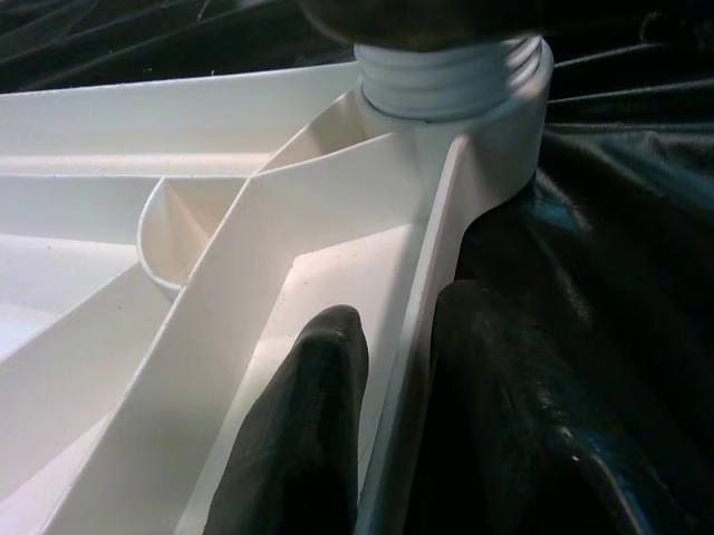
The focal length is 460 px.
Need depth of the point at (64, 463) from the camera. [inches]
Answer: 5.2 inches
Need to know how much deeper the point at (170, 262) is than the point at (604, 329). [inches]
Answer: 1.3 inches
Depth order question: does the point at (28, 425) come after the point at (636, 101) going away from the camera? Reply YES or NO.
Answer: NO
